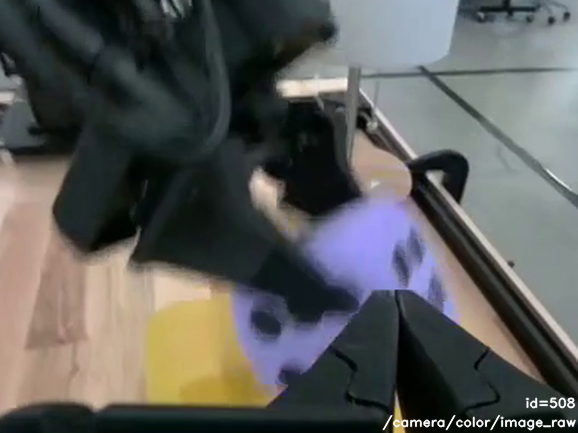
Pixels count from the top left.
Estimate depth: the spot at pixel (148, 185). It's roughly 7.0 inches from the lens.
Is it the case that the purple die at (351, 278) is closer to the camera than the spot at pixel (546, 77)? Yes
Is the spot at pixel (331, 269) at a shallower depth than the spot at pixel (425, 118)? Yes
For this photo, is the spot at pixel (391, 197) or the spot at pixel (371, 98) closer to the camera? Looks like the spot at pixel (391, 197).
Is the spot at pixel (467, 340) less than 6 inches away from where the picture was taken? Yes
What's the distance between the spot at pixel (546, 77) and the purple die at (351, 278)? That's roughly 141.6 inches.
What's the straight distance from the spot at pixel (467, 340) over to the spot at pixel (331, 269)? It's about 4.6 inches.
